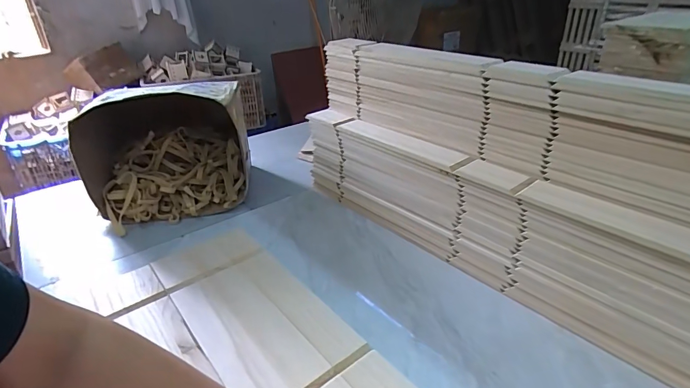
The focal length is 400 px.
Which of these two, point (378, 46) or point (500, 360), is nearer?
point (500, 360)

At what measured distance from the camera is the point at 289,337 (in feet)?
1.737

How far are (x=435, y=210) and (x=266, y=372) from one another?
36.2cm

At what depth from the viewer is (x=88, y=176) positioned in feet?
2.579

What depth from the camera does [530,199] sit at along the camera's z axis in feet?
1.753

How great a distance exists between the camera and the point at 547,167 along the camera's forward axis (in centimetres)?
56.0

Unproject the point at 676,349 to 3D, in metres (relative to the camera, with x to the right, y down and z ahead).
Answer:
(0.379, 0.178, 0.453)

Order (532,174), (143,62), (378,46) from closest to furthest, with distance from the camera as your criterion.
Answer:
(532,174), (378,46), (143,62)

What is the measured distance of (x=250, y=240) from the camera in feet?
2.488

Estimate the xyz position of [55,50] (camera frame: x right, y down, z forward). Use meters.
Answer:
(-1.404, -0.695, 1.922)

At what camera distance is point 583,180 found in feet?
1.762

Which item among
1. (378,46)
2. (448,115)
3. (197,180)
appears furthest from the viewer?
(197,180)

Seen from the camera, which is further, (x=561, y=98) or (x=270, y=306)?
(x=270, y=306)

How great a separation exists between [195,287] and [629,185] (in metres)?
0.629

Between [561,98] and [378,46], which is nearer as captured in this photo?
[561,98]

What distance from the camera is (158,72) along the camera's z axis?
6.889ft

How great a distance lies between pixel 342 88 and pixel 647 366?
0.671 metres

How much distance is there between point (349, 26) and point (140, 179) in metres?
1.135

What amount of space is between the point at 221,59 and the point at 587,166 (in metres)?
2.057

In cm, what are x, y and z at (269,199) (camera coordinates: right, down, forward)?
(-16.8, 1.2, 88.6)

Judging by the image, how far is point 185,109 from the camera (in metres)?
0.905

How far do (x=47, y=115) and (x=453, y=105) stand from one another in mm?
2027

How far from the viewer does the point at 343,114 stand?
851mm
